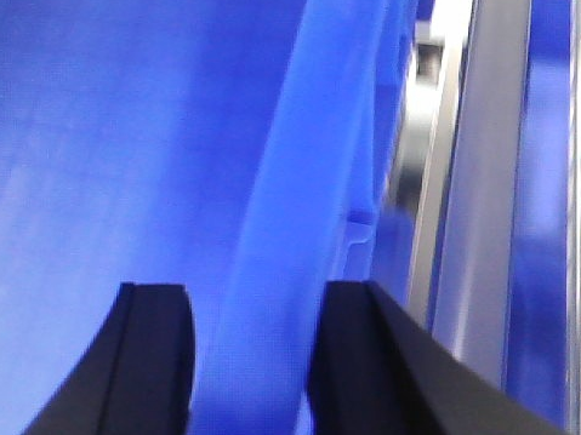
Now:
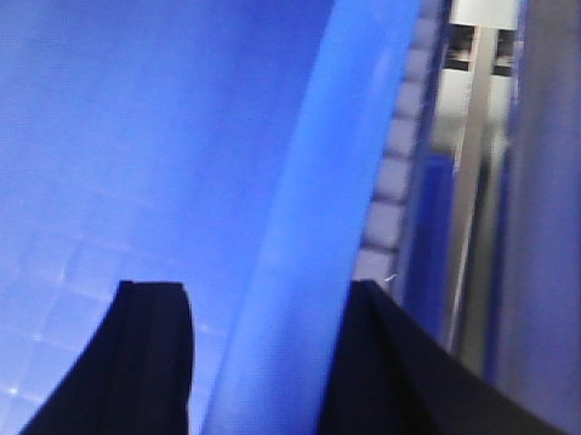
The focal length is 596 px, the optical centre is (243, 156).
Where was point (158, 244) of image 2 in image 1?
[185, 184]
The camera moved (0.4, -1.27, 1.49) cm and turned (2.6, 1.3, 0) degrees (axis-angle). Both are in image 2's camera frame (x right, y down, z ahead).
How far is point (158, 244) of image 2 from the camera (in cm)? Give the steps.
Same point in image 1: (185, 184)
Lens distortion: small
Without the rotation = (185, 184) rotated by (-2.6, -1.3, 0) degrees = (171, 211)
Shift in y = 211 - 244 = -33 px
Pixels from centre = 211 - 156 = 55 px
Depth = (focal length * move down - pixels from centre * move ahead) / shift = (596 * (-1.27) - 55 * 1.49) / (-33) = (-756.92 - 81.95) / (-33) = -838.87 / (-33) = 25.4 cm
